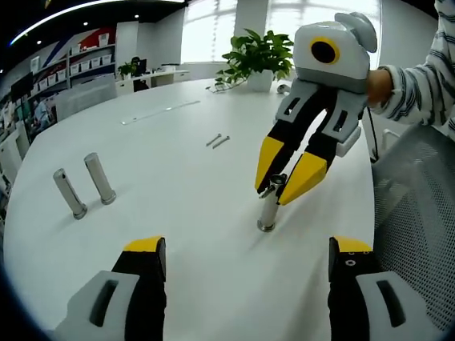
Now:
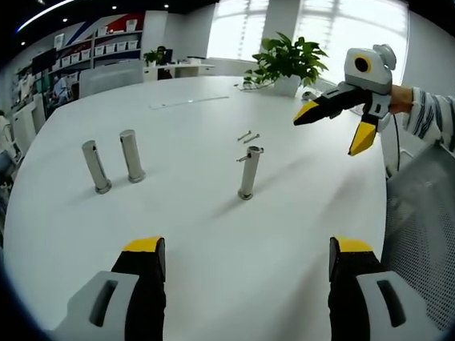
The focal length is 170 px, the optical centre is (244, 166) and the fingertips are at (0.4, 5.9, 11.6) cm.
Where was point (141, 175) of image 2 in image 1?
[112, 196]
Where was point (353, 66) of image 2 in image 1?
[309, 55]
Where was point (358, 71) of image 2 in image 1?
[319, 63]
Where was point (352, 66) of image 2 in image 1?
[308, 56]
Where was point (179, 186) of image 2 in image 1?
[148, 202]
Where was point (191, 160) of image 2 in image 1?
[159, 173]
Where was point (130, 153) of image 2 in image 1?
[96, 176]
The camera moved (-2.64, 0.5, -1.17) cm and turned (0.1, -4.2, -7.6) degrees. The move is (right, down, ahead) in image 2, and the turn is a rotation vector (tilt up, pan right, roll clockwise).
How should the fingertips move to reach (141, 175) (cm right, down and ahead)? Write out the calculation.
Match in image 1: (112, 196)
Lens distortion: too large to triangulate
Depth by eye ≈ 19.2 cm
Right of the camera ≈ -13.3 cm
Down from the camera ≈ 1.2 cm
Offset = (right, down, depth) − fingertips = (-13.3, 1.2, 19.2) − (0.4, 5.9, 11.6) = (-13.7, -4.7, 7.6) cm
Is that point where the fingertips would close? no
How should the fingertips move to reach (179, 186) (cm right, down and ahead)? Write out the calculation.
Match in image 1: (148, 202)
Lens distortion: too large to triangulate
Depth by eye ≈ 19.8 cm
Right of the camera ≈ -7.9 cm
Down from the camera ≈ 2.4 cm
Offset = (right, down, depth) − fingertips = (-7.9, 2.4, 19.8) − (0.4, 5.9, 11.6) = (-8.3, -3.5, 8.2) cm
Is that point where the fingertips would close? no
